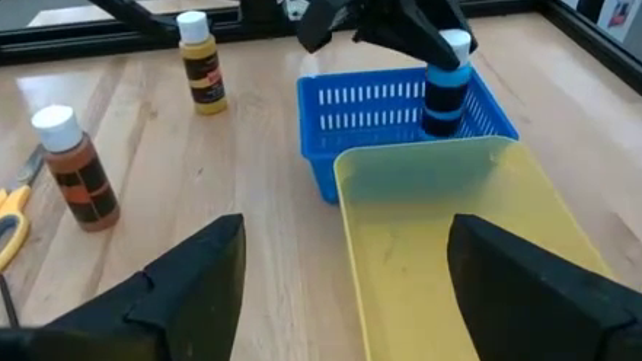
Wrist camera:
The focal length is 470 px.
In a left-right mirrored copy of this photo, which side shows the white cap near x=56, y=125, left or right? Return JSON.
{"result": "right"}
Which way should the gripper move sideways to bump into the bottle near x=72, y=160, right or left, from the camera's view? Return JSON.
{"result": "left"}
